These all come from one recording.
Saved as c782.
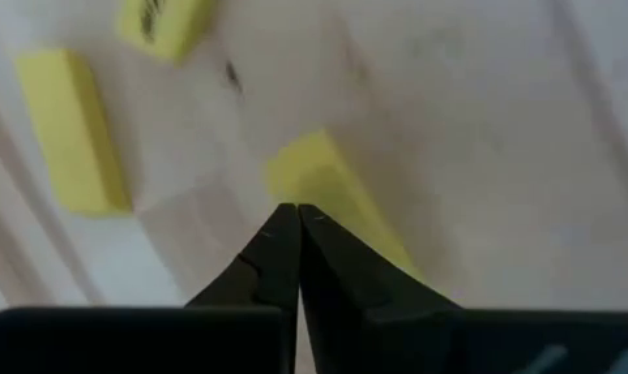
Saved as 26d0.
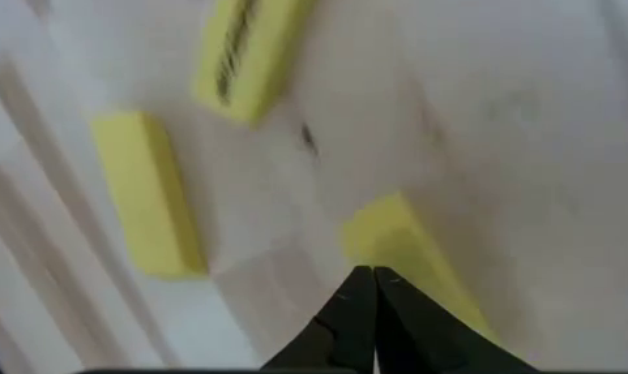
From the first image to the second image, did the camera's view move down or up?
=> up
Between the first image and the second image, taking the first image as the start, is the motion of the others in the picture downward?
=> yes
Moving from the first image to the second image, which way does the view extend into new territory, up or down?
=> up
